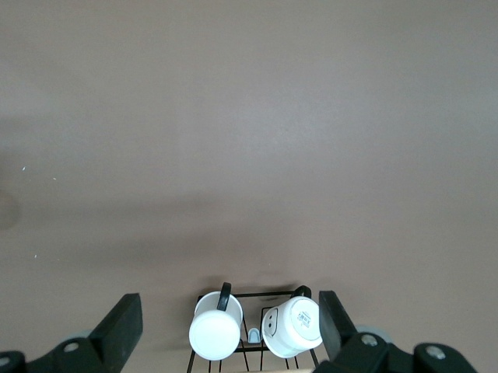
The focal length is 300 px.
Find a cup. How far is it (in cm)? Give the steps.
Position in the image: (215, 326)
Edge pixels: (194, 318), (241, 324)
Size in pixels = √((241 - 194)² + (324 - 318)²) = 47 px
Physical size ≈ 8.1 cm
Depth = focal length · physical size / size in pixels = 300 · 8.1 / 47 = 51.7 cm
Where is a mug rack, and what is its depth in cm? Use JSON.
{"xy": [257, 349], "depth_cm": 59.5}
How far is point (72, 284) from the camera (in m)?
0.64
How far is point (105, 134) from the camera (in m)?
0.61
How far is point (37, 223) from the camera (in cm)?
62.2
